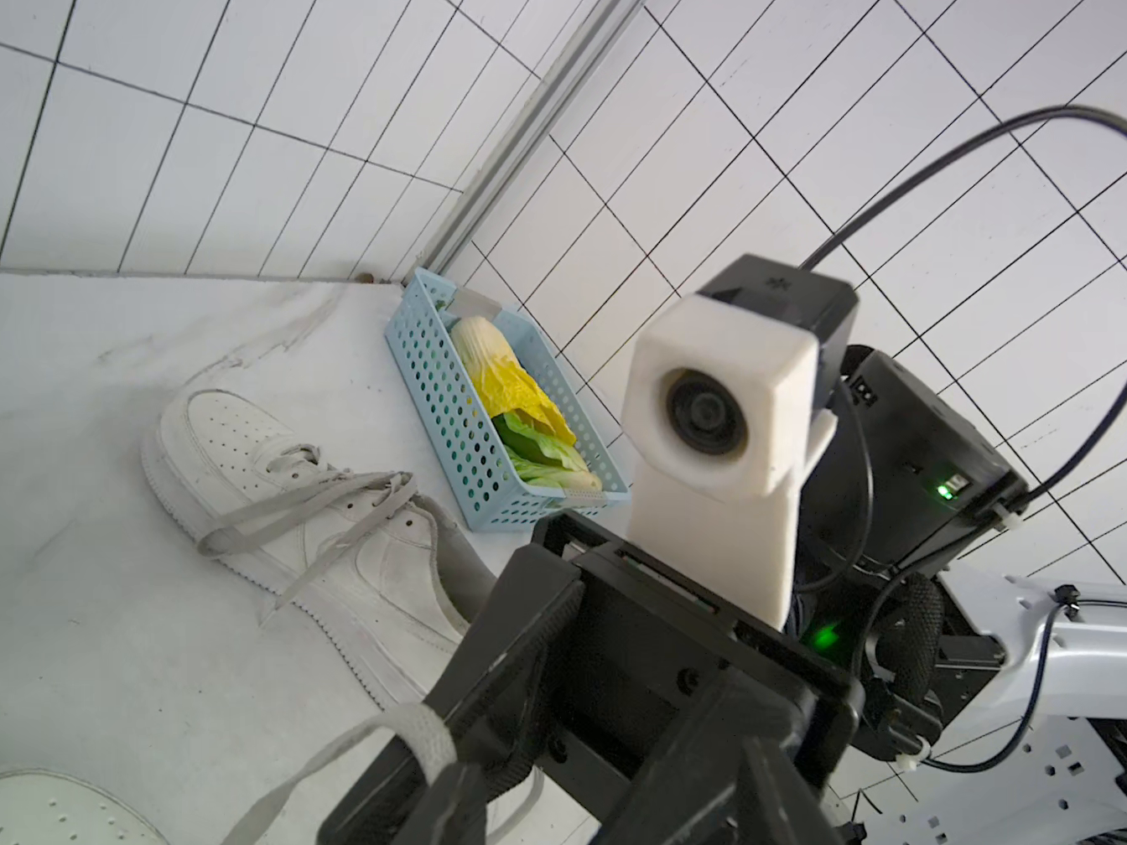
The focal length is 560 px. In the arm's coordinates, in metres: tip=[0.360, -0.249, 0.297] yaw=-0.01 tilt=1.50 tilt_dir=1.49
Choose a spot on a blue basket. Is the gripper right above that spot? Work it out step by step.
Blue basket: pixel (503, 505)
Spot straight below the gripper: below the picture
Offset right in the picture ~ 0.095 m
Offset up in the picture ~ 0.363 m
Picture right, in the arm's axes = (cos(yaw), sin(yaw)) = (cos(-0.01), sin(-0.01)) = (1.000, -0.010)
Picture up, in the arm's axes = (-sin(yaw), cos(yaw)) = (0.010, 1.000)
Move = offset right * picture right + offset up * picture up = 0.095 * (1.000, -0.010) + 0.363 * (0.010, 1.000) = (0.099, 0.362) m
Goal = tip + move = (0.360, -0.249) + (0.099, 0.362) = (0.459, 0.113) m
Distance to move = sqrt(0.099**2 + 0.362**2) = 0.375 m
Lined up (within 0.02 m)? 0.375 >= 0.02, so no
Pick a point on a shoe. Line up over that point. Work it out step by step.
Shoe: pixel (341, 540)
Spot straight below the gripper: below the picture
Offset right in the picture ~ -0.022 m
Offset up in the picture ~ 0.204 m
Picture right, in the arm's axes = (cos(yaw), sin(yaw)) = (cos(-0.01), sin(-0.01)) = (1.000, -0.010)
Picture up, in the arm's axes = (-sin(yaw), cos(yaw)) = (0.010, 1.000)
Move = offset right * picture right + offset up * picture up = -0.022 * (1.000, -0.010) + 0.204 * (0.010, 1.000) = (-0.020, 0.204) m
Goal = tip + move = (0.360, -0.249) + (-0.020, 0.204) = (0.340, -0.045) m
Distance to move = sqrt((-0.020)**2 + 0.204**2) = 0.205 m
Already lined up (within 0.02 m)? 0.205 >= 0.02, so no
